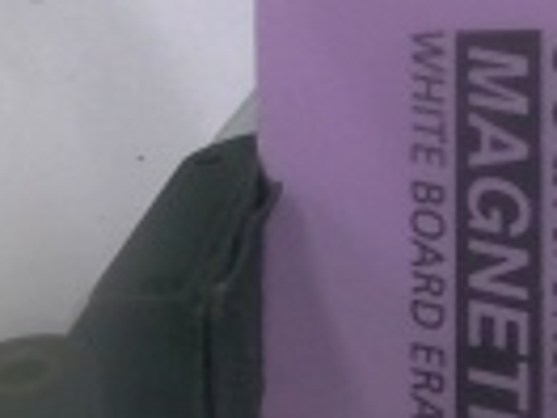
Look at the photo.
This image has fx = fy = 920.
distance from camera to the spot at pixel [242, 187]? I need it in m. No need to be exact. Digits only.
0.08
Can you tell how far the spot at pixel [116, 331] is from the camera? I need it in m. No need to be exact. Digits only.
0.07
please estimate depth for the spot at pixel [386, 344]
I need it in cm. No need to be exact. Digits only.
8
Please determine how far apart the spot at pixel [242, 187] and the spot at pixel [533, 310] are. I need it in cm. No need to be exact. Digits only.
3
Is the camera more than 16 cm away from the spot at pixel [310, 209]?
no
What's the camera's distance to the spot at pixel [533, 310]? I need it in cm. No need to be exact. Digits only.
8
